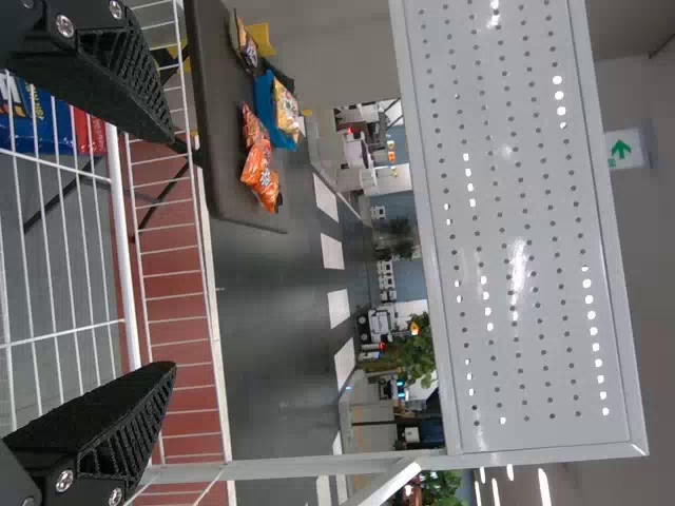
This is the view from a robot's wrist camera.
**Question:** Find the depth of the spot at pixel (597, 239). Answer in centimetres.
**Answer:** 40.4 centimetres

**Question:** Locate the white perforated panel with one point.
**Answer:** (518, 231)

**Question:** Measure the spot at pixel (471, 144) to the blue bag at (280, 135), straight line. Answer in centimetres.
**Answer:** 135.5 centimetres

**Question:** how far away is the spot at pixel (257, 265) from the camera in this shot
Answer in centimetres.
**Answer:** 362.2 centimetres

